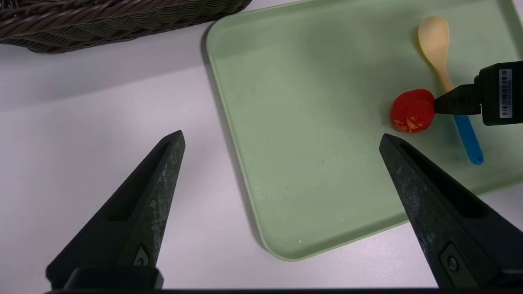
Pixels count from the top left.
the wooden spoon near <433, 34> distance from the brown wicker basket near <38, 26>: 39.1 cm
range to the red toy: 27.2 cm
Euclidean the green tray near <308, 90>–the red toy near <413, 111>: 11.2 cm
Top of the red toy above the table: 3.5 cm
